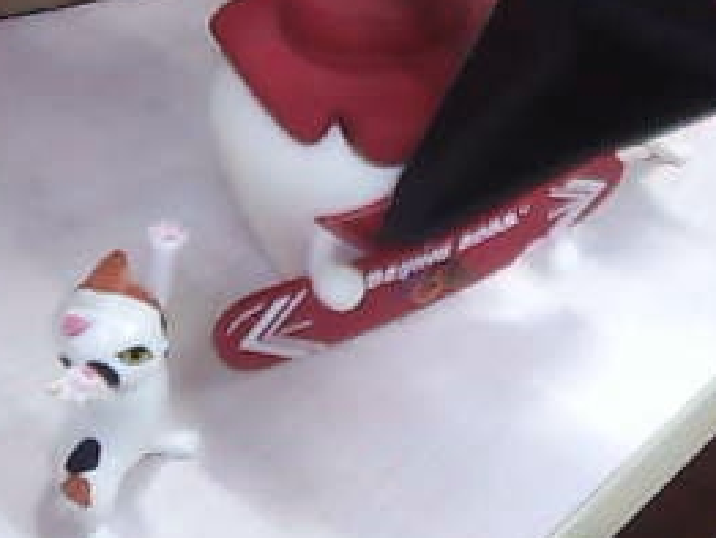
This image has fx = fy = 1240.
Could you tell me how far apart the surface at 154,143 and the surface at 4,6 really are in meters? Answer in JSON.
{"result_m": 0.08}

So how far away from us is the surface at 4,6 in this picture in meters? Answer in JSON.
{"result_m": 0.36}

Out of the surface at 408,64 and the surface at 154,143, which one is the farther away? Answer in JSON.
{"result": "surface at 154,143"}

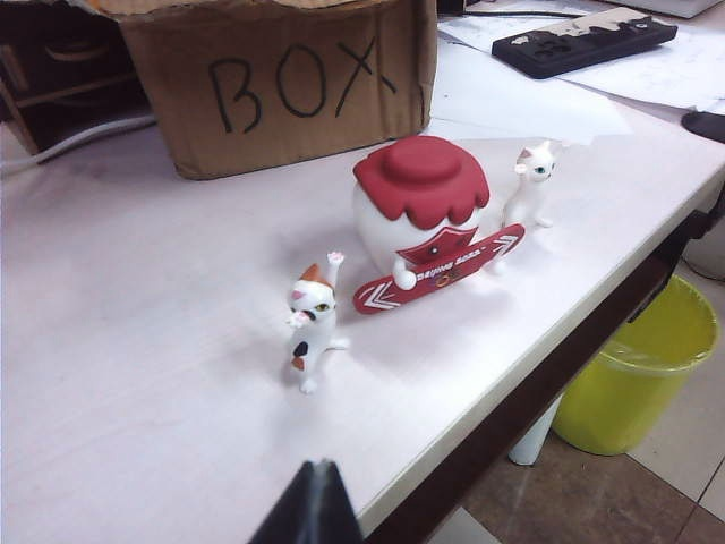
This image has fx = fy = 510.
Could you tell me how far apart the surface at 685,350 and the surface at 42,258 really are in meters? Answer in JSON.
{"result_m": 0.96}

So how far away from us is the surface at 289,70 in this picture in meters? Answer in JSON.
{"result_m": 0.33}

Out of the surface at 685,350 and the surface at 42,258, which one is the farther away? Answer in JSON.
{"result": "surface at 685,350"}

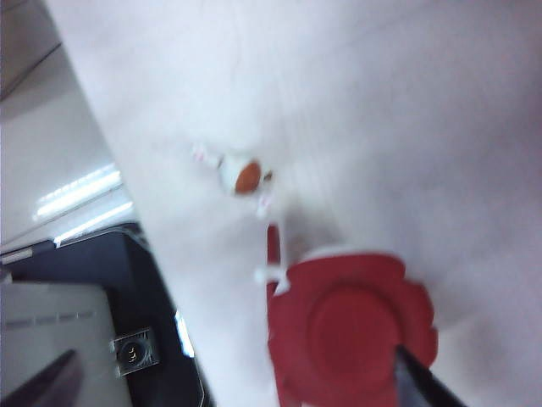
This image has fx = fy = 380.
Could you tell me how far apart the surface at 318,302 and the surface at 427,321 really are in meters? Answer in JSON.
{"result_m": 0.04}

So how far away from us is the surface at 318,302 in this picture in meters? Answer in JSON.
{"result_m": 0.14}

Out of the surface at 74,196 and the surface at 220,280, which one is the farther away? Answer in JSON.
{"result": "surface at 74,196"}

